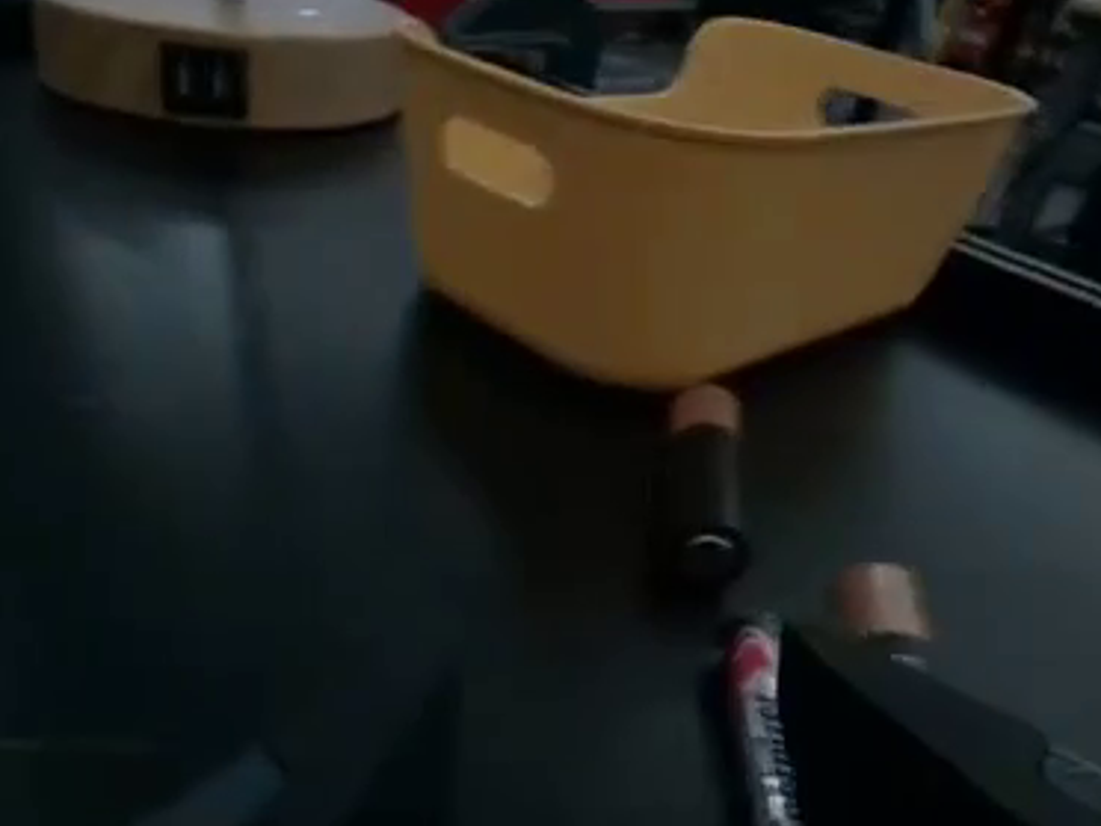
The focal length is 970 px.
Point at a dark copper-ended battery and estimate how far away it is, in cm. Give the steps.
Location: (699, 546)
Opposite edges: (655, 488), (738, 488)
Size in the image = 738 - 655 = 83 px
Actual size ≈ 1.4 cm
Depth = focal length × actual size / size in the image = 970 × 1.4 / 83 = 16.4 cm
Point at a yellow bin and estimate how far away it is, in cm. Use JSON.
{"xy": [673, 232], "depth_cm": 17.8}
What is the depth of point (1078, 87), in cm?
219.4
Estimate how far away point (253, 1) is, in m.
0.360
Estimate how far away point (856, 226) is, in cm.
21.0
